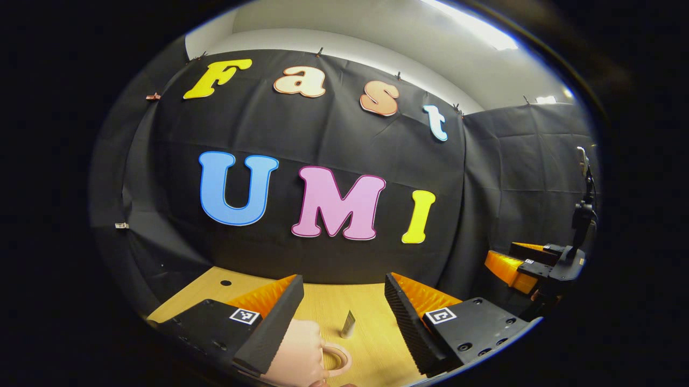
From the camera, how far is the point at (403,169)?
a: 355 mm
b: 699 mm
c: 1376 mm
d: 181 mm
b
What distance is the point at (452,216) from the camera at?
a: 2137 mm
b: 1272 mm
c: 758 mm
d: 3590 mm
c
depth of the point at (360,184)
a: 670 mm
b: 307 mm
a
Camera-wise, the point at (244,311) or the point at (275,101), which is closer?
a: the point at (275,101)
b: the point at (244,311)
b
